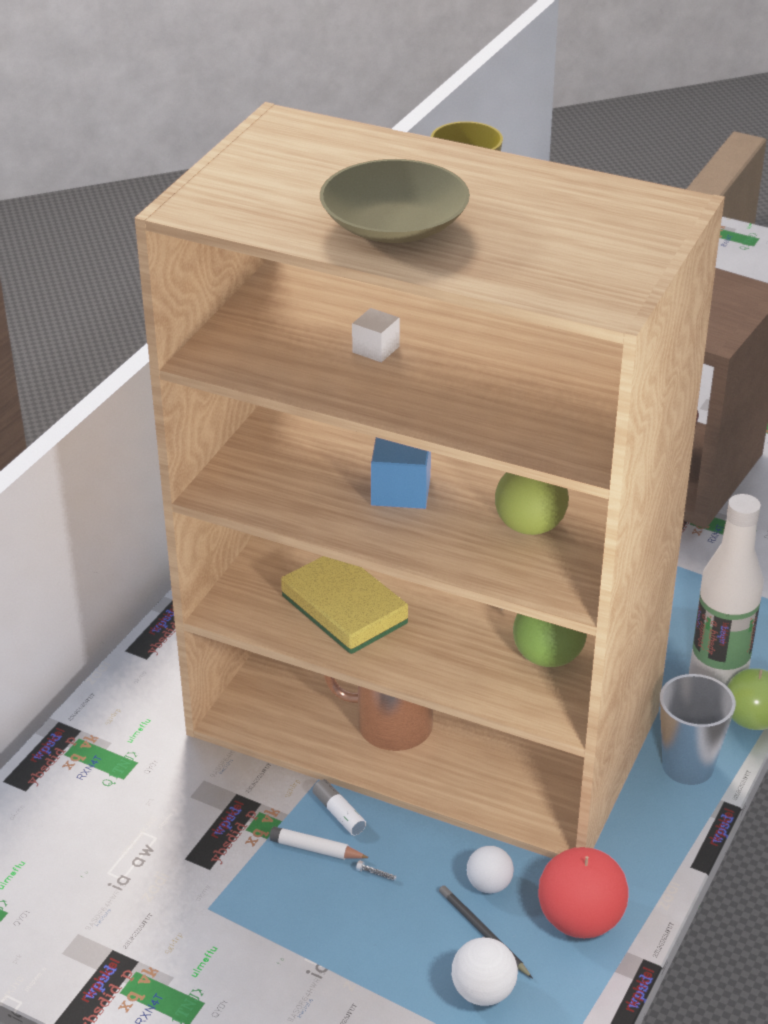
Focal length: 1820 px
The cup seen at (693, 726) has a depth from the camera of 1.72 m.
The bottle seen at (729, 597) has a depth from the camera of 1.79 m.
The ball seen at (484, 971) has a depth from the camera of 1.54 m.
